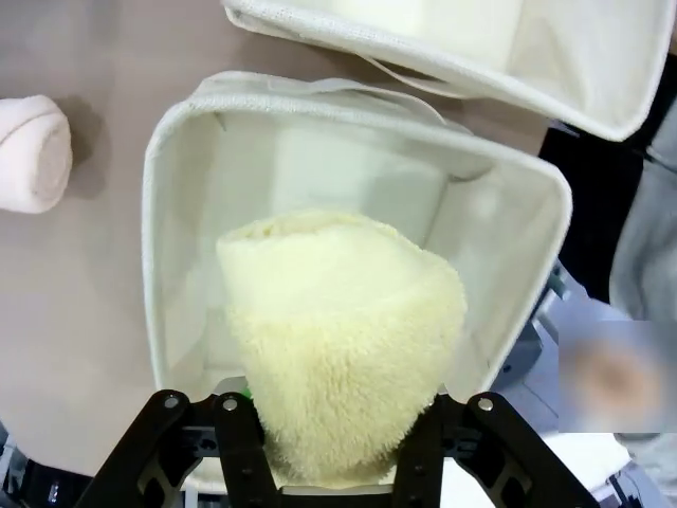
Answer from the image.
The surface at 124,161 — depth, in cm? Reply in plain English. The camera sees the surface at 124,161 at a depth of 24.2 centimetres.
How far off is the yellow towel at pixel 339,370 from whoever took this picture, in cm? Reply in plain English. The z-distance from the camera to the yellow towel at pixel 339,370 is 8.9 centimetres.
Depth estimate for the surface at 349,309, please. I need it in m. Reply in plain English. In camera coordinates, the surface at 349,309 has a depth of 0.088 metres.
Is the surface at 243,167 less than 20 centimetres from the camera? No
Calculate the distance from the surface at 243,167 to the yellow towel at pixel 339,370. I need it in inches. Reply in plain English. The segment joining the surface at 243,167 and the yellow towel at pixel 339,370 has a length of 8.2 inches.
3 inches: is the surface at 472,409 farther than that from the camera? Yes
